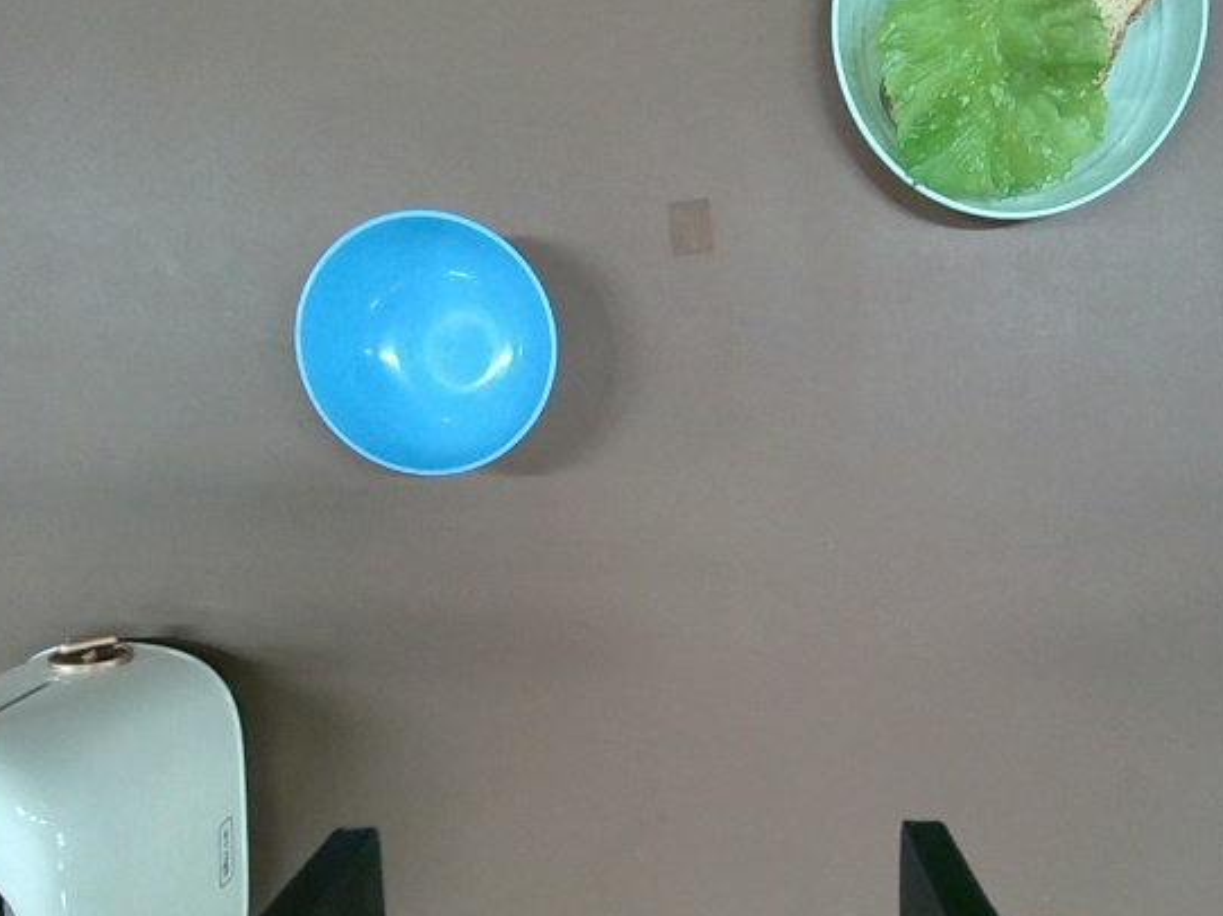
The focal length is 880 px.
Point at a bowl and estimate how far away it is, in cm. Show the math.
Pixel: (426, 320)
Edges: (427, 211), (427, 473)
Apparent span = 473 - 211 = 262 px
Real span ≈ 13.4 cm
Depth = focal length * real span / apparent span = 880 * 13.4 / 262 = 45.0 cm
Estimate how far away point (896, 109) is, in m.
0.45
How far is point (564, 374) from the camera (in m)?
0.51
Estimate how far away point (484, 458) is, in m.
0.46
